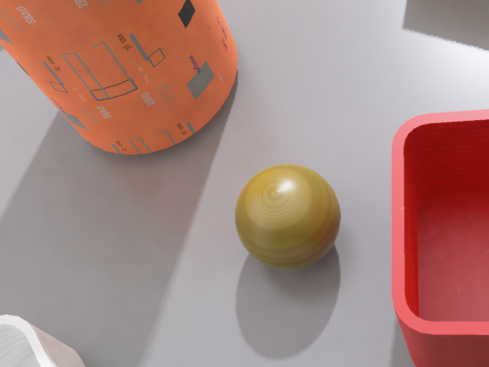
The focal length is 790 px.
How far does the ball near (287, 216) lie from the point of view of this shot (cm)?
27.8cm, roughly.

Let me know the depth of pixel (94, 18). Answer in cm.
It's 27.1cm away.

At what distance from the camera does pixel (416, 157) appear (cm)?
The camera is 27.4cm from pixel (416, 157).

Work out whether pixel (245, 196) or pixel (69, 256) is the more distant one.
The more distant is pixel (69, 256).

Has pixel (285, 179) got more than 20cm of space between it and the camera? Answer yes or no.
Yes

